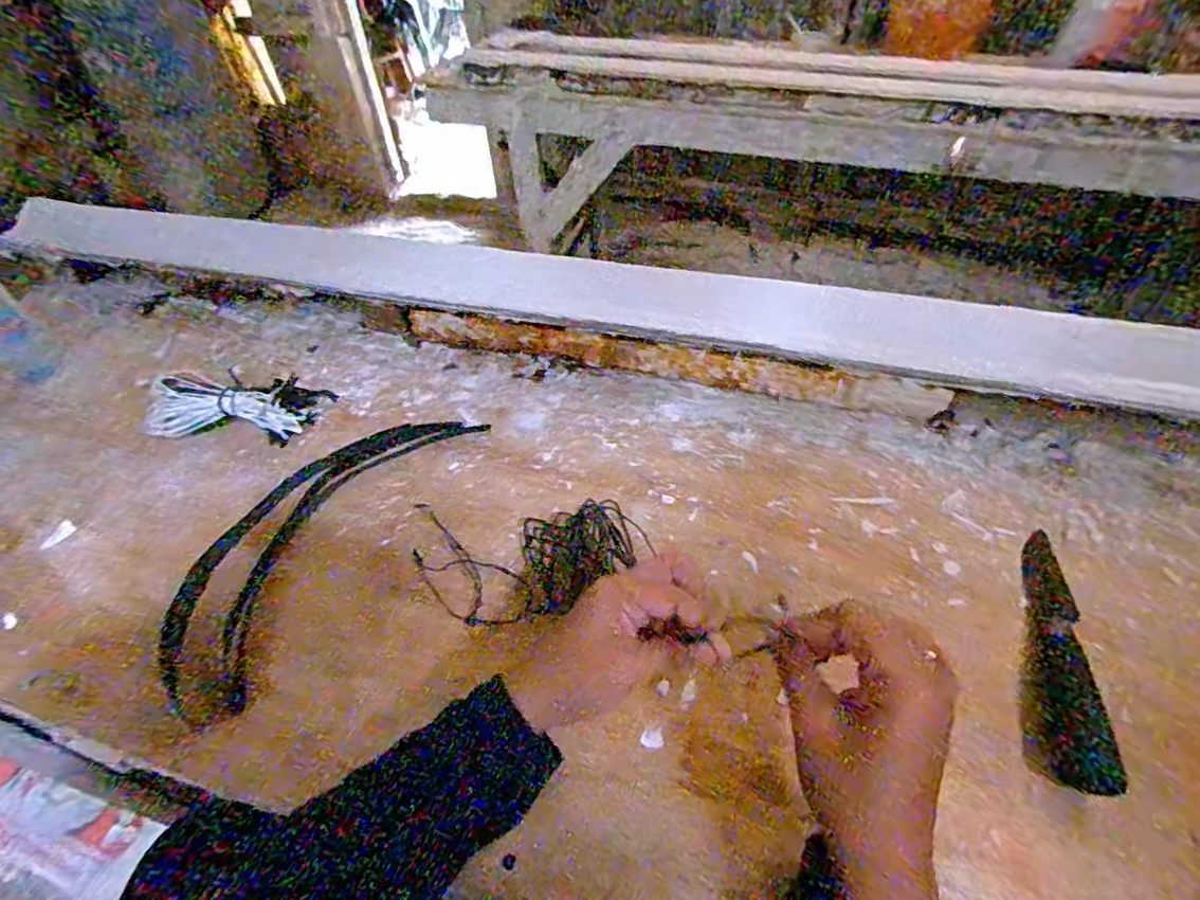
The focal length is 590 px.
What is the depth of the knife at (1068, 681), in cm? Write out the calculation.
Opposite edges: (1030, 534), (1106, 797)
Real size across the line of sight ~ 19.0 cm
Apparent size = sqrt((1106 - 1030)**2 + (797 - 534)**2) = 274 px
Distance = focal length * real size / apparent size = 590 * 19.0 / 274 = 40.9 cm
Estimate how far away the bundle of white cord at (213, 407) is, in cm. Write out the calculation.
Opposite edges: (147, 411), (308, 416)
Real size across the line of sight ~ 14.8 cm
Apparent size = sqrt((308 - 147)**2 + (416 - 411)**2) = 161 px
Distance = focal length * real size / apparent size = 590 * 14.8 / 161 = 54.2 cm
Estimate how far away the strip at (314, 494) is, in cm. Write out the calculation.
Opposite edges: (432, 422), (176, 712)
Real size across the line of sight ~ 32.1 cm
Apparent size = sqrt((432 - 176)**2 + (712 - 422)**2) = 387 px
Distance = focal length * real size / apparent size = 590 * 32.1 / 387 = 48.9 cm
